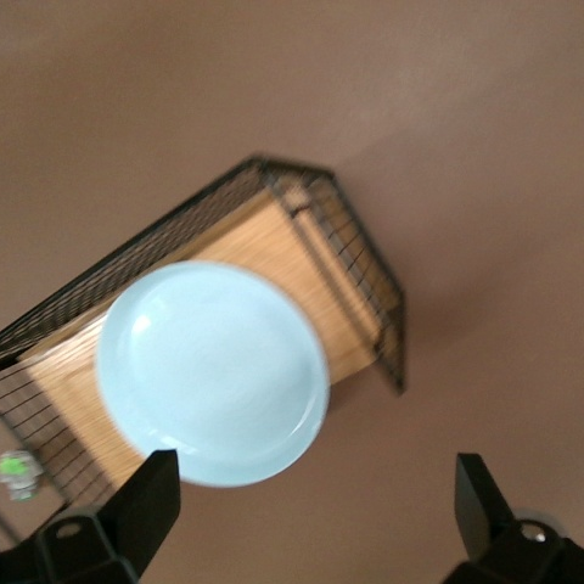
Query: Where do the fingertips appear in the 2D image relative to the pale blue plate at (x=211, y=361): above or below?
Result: below
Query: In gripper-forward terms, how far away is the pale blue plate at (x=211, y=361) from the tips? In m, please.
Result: 0.206 m
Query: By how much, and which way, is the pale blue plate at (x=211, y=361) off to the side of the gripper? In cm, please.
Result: 9.9 cm to the left
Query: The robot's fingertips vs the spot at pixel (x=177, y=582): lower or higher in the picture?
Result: higher
